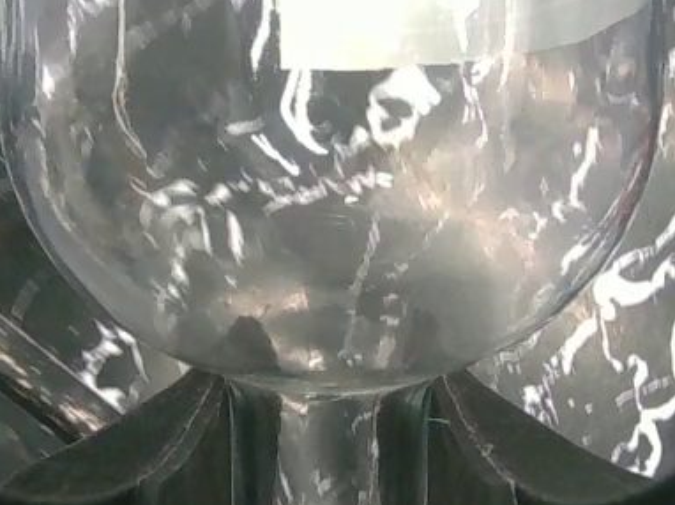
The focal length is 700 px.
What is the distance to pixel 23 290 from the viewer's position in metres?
0.304

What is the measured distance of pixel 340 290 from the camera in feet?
0.285

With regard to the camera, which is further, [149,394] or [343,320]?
[149,394]

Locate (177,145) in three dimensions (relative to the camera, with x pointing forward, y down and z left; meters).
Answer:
(0.084, -0.013, 0.019)

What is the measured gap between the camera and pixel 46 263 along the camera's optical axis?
304 millimetres

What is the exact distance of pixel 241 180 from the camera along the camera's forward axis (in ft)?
0.273

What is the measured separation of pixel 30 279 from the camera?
30.4 centimetres

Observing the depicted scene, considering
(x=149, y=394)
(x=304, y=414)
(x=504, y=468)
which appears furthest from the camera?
(x=149, y=394)

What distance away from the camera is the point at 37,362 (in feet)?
1.006

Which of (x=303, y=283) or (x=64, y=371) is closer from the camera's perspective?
(x=303, y=283)

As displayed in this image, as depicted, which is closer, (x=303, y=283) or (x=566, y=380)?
(x=303, y=283)

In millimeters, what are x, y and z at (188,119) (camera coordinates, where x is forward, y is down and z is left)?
(82, -16, 18)

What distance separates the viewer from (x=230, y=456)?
0.109 meters

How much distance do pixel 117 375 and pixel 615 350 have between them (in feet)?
0.726

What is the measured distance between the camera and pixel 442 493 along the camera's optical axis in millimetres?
97

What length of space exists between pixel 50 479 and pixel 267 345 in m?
0.031

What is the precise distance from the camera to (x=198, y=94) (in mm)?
81

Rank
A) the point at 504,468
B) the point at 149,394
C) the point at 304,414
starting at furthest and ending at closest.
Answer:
the point at 149,394 > the point at 304,414 > the point at 504,468

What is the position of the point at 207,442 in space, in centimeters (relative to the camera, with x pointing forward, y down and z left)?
(9.1, 2.5, 1.7)

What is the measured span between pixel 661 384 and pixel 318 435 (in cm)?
25.5

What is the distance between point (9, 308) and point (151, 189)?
0.251 metres

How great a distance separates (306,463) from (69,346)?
230mm
